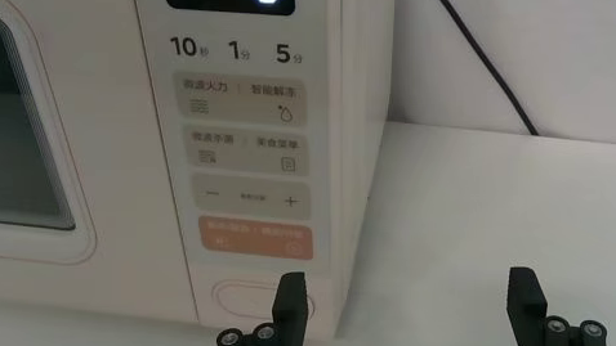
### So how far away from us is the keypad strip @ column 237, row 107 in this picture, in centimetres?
~22.1 centimetres

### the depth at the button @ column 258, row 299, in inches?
~10.9 inches

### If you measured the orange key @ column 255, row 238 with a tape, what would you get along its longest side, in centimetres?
~5.8 centimetres

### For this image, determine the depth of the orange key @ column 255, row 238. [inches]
~10.1 inches

